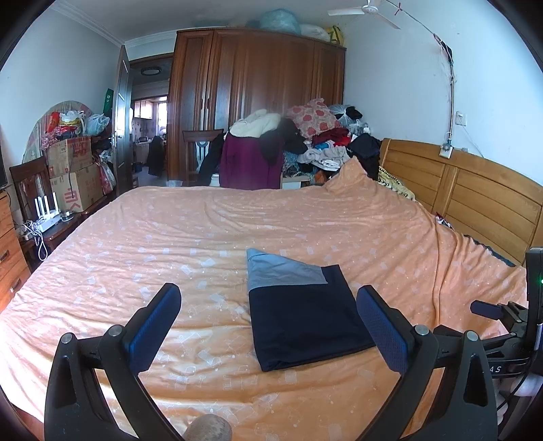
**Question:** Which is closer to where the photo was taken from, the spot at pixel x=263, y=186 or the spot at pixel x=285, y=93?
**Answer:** spot at pixel x=263, y=186

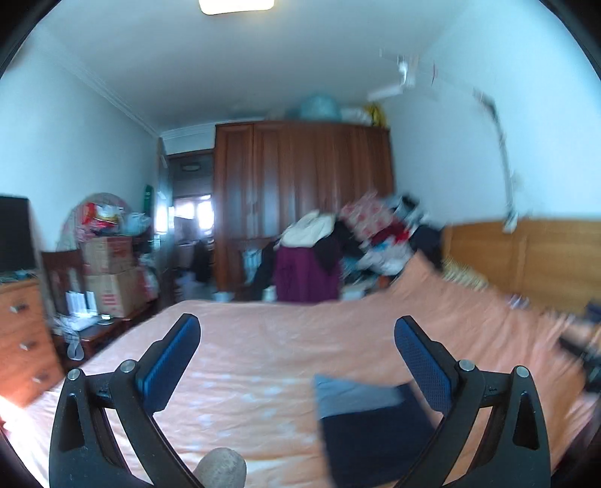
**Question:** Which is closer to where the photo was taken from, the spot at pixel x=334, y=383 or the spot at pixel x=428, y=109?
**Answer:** spot at pixel x=334, y=383

